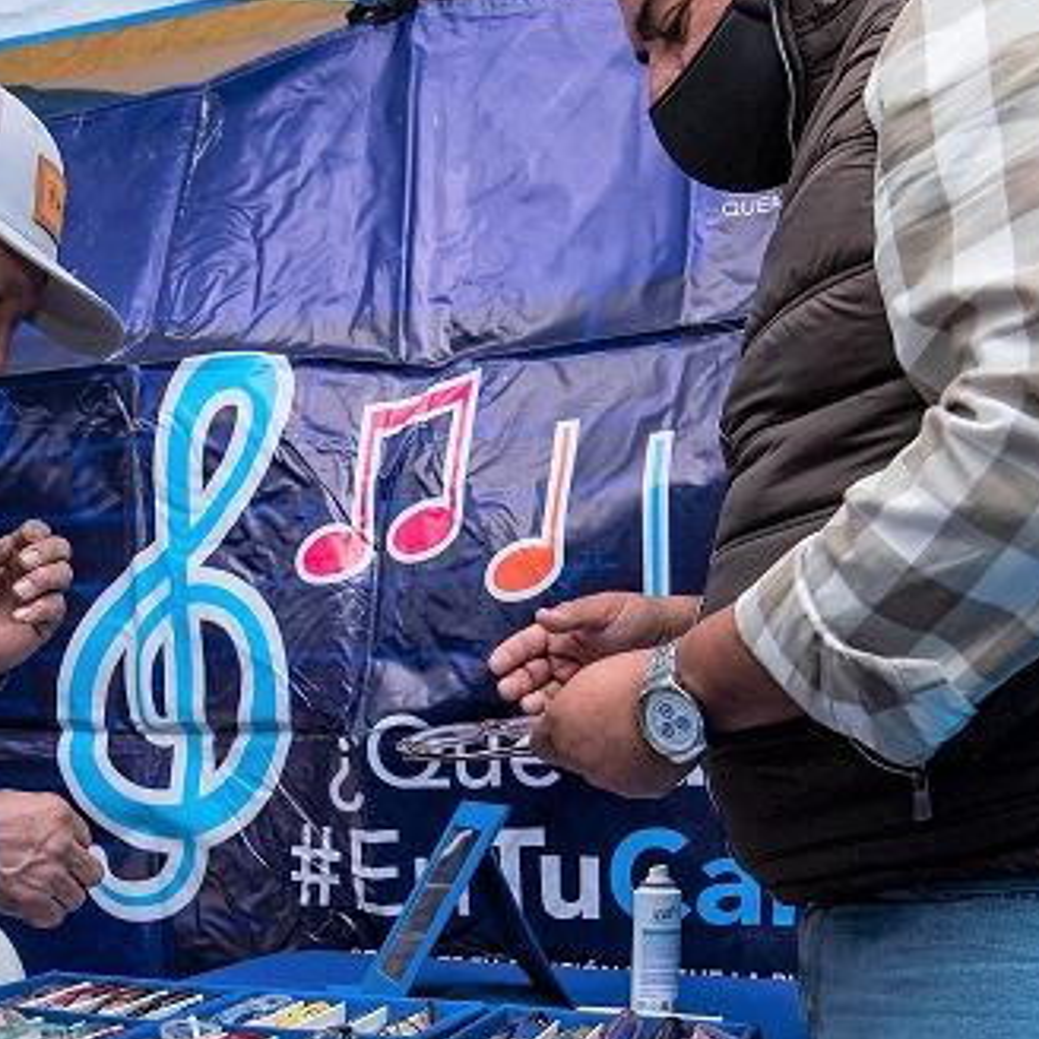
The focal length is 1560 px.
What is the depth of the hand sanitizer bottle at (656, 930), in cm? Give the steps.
Endpoints: (659, 863), (656, 1016)
Real size: about 16.6 cm
Size in the image = sqrt((659 - 656)^2 + (1016 - 863)^2) = 153 px
Depth = focal length * real size / size in the image = 1560 * 16.6 / 153 = 169.3 cm
